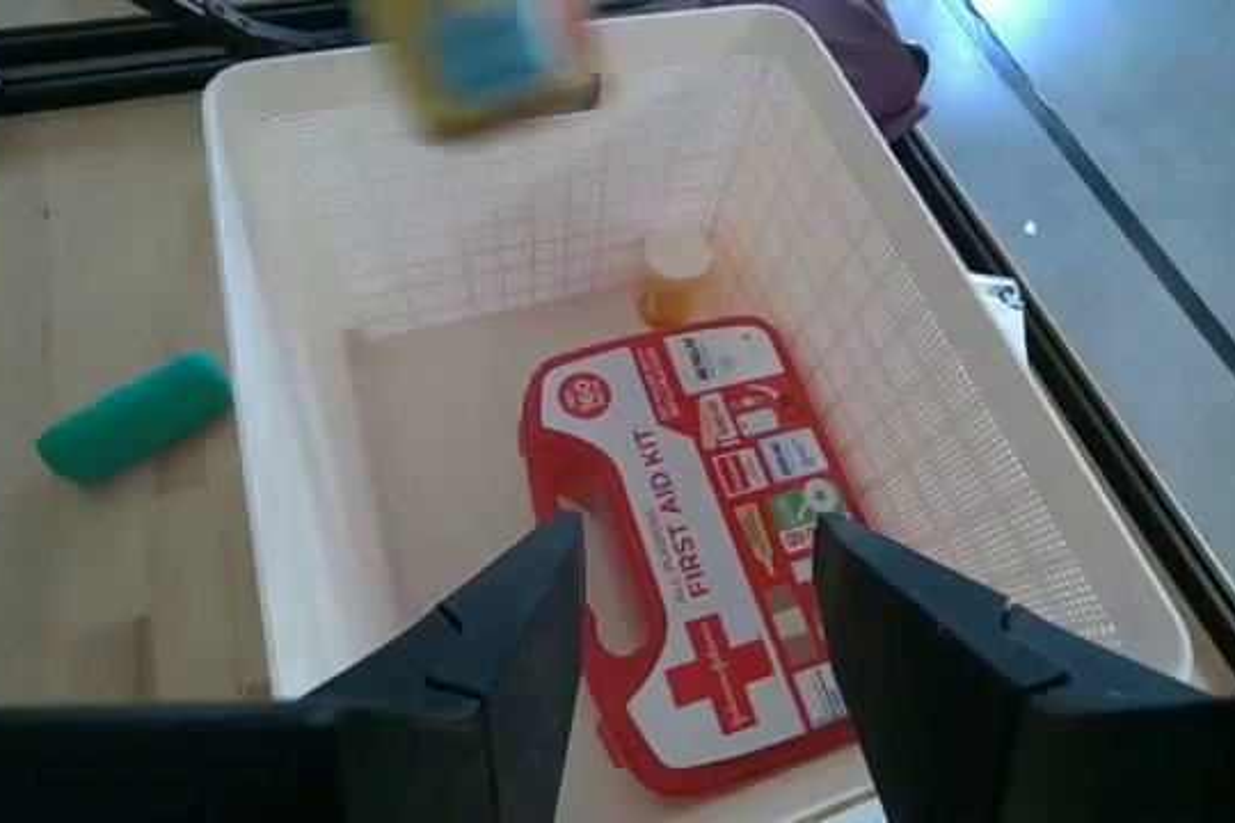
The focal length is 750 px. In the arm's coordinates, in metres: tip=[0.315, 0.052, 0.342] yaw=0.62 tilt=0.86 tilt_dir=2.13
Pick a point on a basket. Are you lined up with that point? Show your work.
Basket: pixel (431, 261)
Spot straight below the gripper: (631, 727)
Error right in the image ≈ -0.124 m
Error up in the image ≈ 0.263 m
Image right, in the arm's axes = (cos(yaw), sin(yaw)) = (cos(0.62), sin(0.62)) = (0.814, 0.581)
Image up, in the arm's axes = (-sin(yaw), cos(yaw)) = (-0.581, 0.814)
Move = error right × image right + error up × image up = -0.124 × (0.814, 0.581) + 0.263 × (-0.581, 0.814) = (-0.254, 0.142) m
New position = tip + move = (0.315, 0.052) + (-0.254, 0.142) = (0.061, 0.194) m
Length of the move = √((-0.254)² + 0.142²) = 0.291 m
Lined up (within 0.02 m)? 0.291 ≥ 0.02, so no
